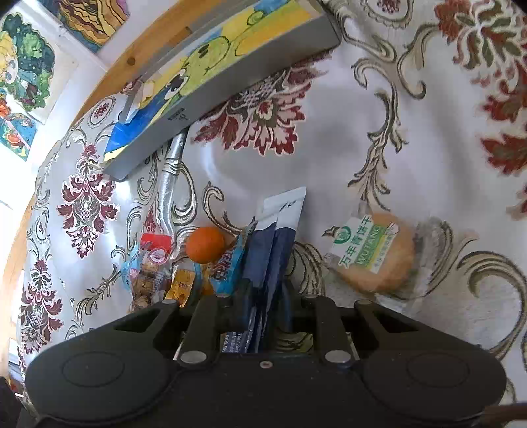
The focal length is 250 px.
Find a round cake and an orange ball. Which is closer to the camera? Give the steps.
Round cake: at (375, 252), depth ~ 12.2 cm
Orange ball: at (205, 244), depth ~ 22.4 cm
Compare the depths: 12.2 < 22.4
Closer: round cake
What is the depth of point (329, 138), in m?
0.179
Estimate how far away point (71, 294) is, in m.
0.283
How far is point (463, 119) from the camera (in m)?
0.105
